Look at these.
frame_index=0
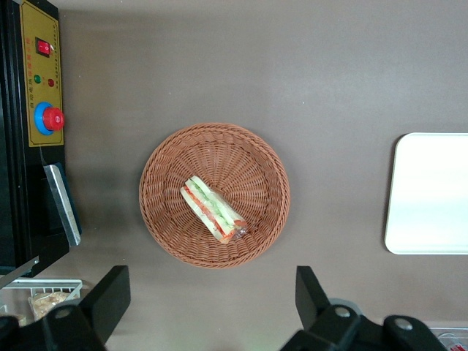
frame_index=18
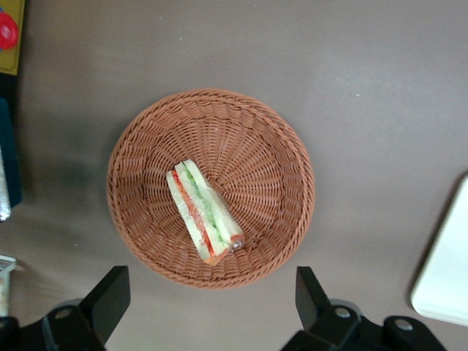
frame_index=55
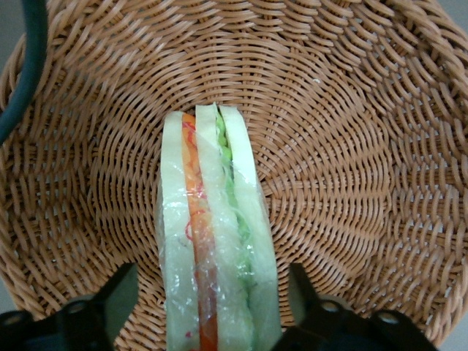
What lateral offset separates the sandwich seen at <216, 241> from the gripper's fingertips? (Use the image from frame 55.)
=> right by 3 mm
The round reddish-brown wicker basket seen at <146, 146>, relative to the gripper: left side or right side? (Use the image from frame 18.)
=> left
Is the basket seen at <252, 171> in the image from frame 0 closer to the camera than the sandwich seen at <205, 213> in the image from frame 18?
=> no
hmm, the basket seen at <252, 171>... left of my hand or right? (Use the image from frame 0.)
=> right
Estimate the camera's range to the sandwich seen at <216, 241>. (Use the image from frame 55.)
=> 127 mm
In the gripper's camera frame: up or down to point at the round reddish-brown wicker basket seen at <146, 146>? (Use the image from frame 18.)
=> up
